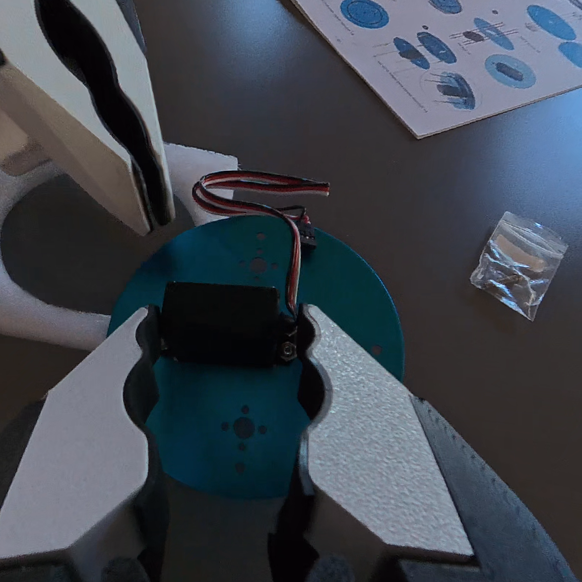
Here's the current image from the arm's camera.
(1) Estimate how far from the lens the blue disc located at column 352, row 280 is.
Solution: 178 millimeters or so.
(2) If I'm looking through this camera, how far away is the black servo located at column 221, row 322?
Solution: Approximately 133 millimeters.
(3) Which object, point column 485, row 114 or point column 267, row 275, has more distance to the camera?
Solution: Point column 485, row 114 is the more distant one.
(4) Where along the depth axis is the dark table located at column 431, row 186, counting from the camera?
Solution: Around 274 millimeters.
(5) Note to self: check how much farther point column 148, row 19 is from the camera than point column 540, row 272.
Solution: Point column 148, row 19 sits 47 millimeters further back.
